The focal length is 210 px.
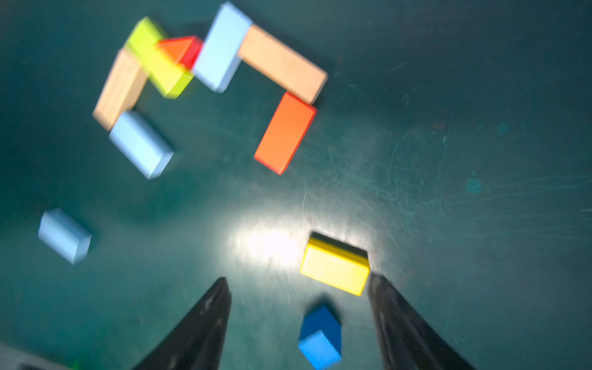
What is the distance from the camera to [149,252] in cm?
24.9

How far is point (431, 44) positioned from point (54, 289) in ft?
1.733

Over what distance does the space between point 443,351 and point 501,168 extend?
0.167 metres

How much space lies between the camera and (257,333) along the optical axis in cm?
23.8

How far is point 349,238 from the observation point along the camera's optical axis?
0.198 m

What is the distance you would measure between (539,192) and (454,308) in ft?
0.370

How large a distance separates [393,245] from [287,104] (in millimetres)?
151

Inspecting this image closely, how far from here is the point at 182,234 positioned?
23.5 centimetres

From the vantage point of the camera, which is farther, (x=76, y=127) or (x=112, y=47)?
(x=76, y=127)

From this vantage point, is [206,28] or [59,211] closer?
[206,28]

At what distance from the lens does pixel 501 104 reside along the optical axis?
0.513 ft

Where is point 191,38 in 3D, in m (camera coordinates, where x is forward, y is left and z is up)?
(0.166, 0.083, 0.106)

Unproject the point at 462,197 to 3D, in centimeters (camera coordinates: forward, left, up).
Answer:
(17.2, -14.0, -1.3)

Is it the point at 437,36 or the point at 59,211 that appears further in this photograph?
the point at 59,211

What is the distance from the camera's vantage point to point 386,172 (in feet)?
0.593

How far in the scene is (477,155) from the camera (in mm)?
165

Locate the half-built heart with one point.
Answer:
(282,64)

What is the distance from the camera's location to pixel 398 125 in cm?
17.3
